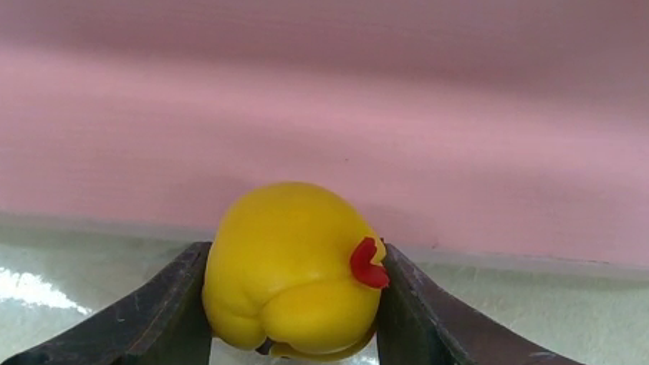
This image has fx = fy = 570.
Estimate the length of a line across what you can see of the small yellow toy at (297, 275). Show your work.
Real size ~ 3.5 cm
Edge pixels: (280, 355), (316, 186)
Size in the image = sqrt((316 - 280)**2 + (355 - 186)**2) = 173 px
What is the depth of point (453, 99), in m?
0.192
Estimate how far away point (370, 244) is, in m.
0.104
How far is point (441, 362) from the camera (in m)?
0.078
